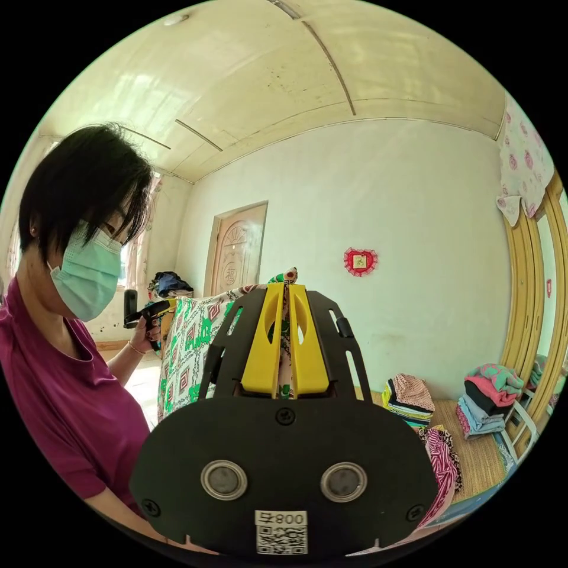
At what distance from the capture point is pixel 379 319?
3.973ft

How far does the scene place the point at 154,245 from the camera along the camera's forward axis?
7.722 ft

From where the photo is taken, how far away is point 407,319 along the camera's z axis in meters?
1.09

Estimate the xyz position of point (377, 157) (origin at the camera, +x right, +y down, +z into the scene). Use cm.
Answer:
(89.2, -125.1, 113.0)

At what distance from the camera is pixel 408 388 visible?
32.56 inches

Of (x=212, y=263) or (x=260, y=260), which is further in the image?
(x=212, y=263)

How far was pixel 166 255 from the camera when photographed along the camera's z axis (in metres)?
2.60

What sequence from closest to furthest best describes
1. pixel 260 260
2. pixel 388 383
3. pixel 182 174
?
1. pixel 388 383
2. pixel 260 260
3. pixel 182 174

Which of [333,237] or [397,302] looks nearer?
[397,302]

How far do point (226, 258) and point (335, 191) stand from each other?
1.56 meters

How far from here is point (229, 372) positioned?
0.06 meters

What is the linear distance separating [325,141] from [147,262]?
3166 mm

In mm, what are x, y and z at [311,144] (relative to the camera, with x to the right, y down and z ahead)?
(320, -1648, 1468)

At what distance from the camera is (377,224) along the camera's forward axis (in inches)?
47.54

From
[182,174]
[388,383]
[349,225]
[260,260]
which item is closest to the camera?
[388,383]

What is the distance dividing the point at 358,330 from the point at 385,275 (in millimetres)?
502

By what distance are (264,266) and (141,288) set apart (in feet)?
7.51

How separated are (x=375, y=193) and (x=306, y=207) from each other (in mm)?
664

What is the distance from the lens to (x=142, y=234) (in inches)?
82.28

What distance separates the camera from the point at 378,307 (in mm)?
1217

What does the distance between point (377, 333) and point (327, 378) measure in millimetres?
1409

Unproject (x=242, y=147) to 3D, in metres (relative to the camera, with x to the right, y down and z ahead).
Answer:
(-0.579, -2.006, 1.810)

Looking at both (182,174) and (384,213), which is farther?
(182,174)
